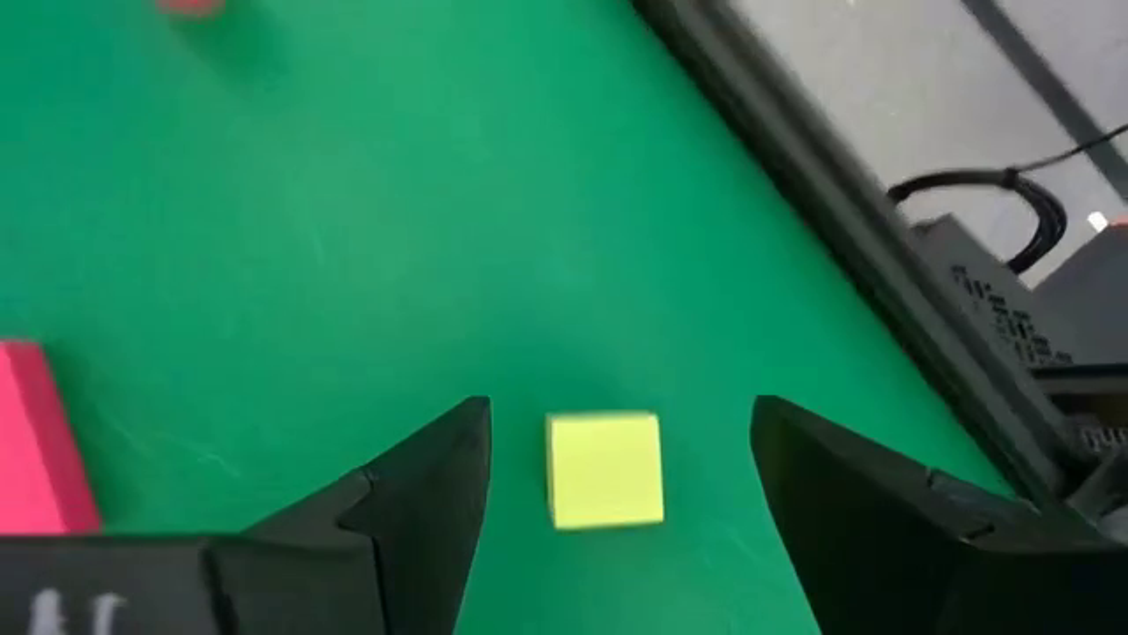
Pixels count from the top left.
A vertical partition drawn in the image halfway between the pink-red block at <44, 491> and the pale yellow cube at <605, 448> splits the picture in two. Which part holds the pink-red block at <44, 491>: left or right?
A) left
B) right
A
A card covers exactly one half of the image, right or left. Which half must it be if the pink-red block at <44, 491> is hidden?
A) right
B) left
B
